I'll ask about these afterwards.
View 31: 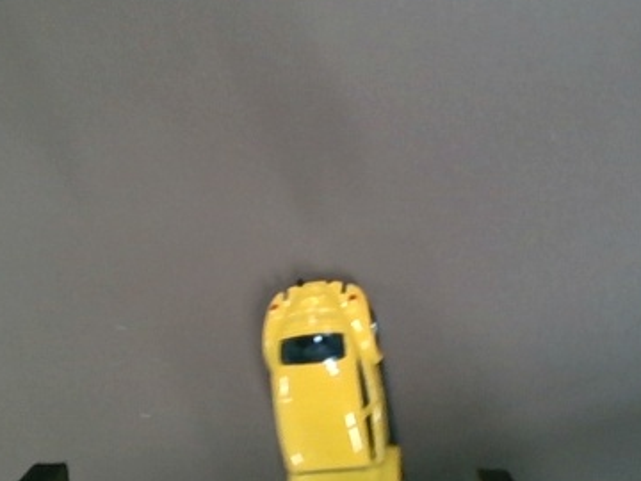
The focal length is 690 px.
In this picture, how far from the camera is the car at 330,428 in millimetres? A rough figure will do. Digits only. 264
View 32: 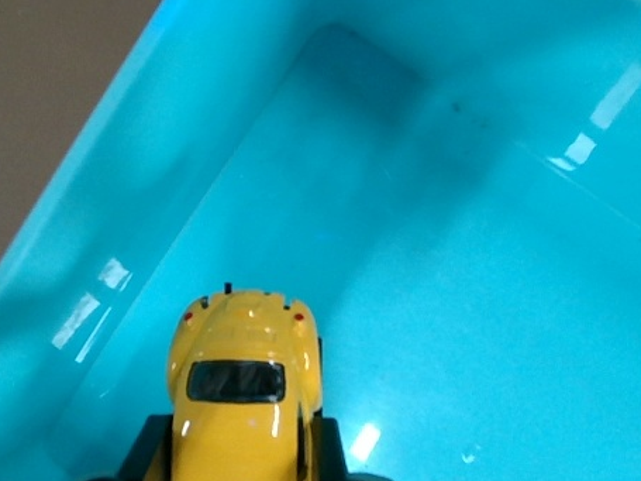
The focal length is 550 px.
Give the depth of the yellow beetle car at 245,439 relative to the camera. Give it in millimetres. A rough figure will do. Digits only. 131
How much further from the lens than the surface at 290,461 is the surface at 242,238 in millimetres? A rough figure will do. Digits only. 89
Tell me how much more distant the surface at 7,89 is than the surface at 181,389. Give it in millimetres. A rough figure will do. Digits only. 86
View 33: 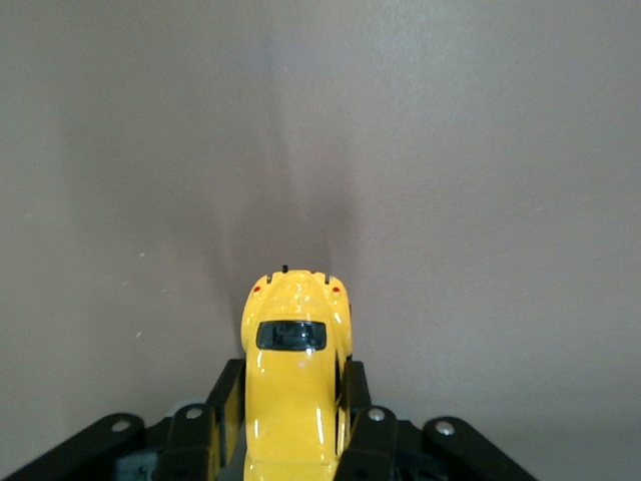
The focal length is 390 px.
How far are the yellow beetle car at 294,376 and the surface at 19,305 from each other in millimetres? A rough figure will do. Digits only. 160
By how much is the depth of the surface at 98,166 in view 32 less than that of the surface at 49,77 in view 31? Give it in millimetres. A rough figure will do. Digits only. 182
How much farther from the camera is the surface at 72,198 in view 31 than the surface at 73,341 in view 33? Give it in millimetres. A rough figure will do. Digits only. 99
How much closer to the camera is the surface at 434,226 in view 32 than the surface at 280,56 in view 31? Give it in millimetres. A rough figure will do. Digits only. 50
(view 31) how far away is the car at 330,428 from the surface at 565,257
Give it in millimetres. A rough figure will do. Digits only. 112
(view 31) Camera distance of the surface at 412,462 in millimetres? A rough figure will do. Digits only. 294
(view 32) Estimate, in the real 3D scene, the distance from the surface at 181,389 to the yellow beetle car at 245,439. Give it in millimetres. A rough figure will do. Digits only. 21
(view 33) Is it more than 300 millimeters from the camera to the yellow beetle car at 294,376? no
